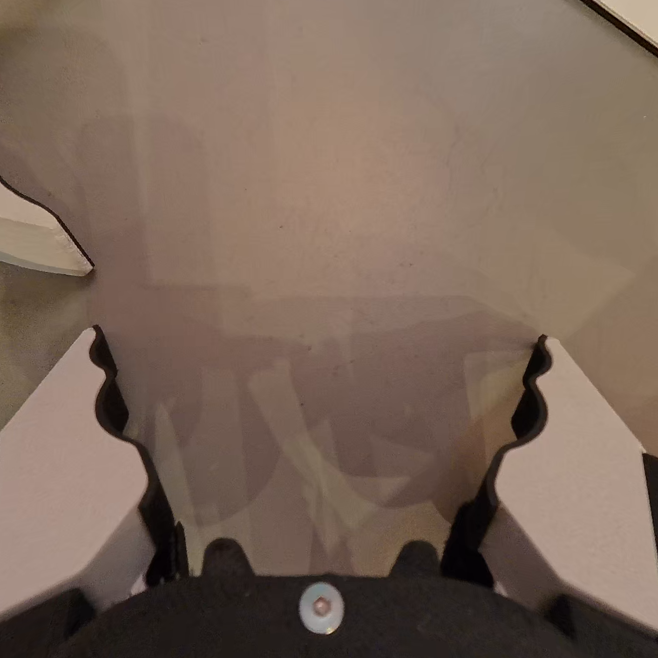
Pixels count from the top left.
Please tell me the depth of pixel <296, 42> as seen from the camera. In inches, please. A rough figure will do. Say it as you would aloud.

Seven inches.

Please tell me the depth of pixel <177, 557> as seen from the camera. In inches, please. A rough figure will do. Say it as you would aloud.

Five inches.

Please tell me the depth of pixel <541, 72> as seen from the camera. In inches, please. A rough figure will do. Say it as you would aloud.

Seven inches.

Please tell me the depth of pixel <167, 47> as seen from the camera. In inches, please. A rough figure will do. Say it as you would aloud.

Seven inches.

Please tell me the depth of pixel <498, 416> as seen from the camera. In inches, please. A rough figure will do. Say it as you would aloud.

Five inches.

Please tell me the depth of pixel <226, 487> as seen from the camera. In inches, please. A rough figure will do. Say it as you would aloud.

Five inches.

